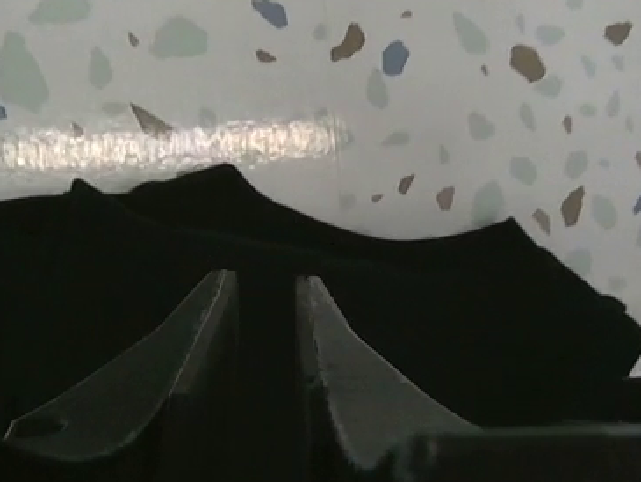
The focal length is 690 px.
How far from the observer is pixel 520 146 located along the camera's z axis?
1.019 ft

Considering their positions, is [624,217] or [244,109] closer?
[244,109]

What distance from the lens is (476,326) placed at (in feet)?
0.961

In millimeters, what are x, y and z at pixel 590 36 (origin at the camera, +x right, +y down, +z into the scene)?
(132, -100, 327)

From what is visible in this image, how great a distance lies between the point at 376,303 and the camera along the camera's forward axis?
274 millimetres

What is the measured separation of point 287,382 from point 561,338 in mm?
127

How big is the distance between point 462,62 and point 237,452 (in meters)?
0.184

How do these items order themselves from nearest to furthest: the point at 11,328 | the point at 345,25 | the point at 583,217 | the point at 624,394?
1. the point at 11,328
2. the point at 624,394
3. the point at 345,25
4. the point at 583,217

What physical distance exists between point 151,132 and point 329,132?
0.070 m

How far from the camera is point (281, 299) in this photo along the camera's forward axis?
25.5cm

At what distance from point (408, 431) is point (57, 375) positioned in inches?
7.05

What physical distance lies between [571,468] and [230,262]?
21.9cm

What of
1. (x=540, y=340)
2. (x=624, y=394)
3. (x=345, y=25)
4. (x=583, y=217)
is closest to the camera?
(x=624, y=394)

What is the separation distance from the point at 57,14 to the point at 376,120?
12.8cm

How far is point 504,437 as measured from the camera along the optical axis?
0.114 feet

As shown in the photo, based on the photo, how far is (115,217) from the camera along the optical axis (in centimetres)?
23.0

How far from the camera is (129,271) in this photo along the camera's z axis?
0.758 ft

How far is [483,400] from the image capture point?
0.294 m

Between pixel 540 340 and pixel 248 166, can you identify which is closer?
pixel 248 166

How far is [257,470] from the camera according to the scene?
0.253 metres

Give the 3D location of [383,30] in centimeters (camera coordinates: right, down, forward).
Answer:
(2.6, -8.7, 27.9)

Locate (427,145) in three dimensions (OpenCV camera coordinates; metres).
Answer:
(0.045, -0.041, 0.290)

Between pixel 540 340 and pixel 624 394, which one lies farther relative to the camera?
pixel 540 340
